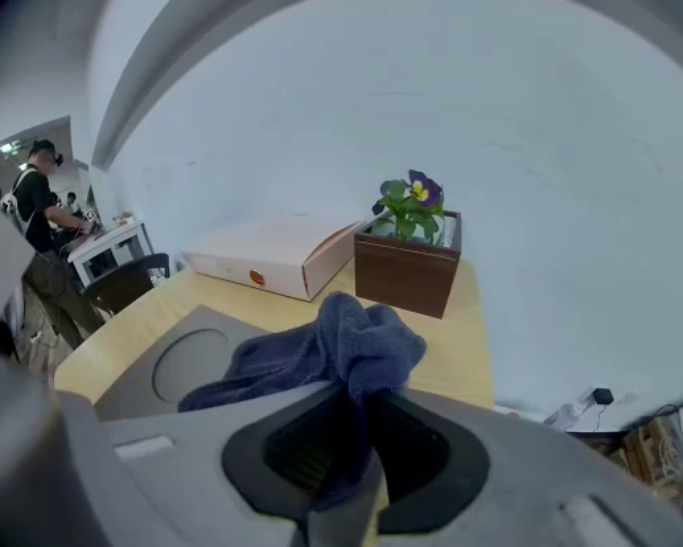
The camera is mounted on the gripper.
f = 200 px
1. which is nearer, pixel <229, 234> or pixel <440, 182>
pixel <440, 182>
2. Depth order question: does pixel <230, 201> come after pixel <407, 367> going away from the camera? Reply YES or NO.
YES
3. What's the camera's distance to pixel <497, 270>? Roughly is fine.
34 centimetres
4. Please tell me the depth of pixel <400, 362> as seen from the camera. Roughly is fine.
9 centimetres
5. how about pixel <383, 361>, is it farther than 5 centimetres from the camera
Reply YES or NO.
YES
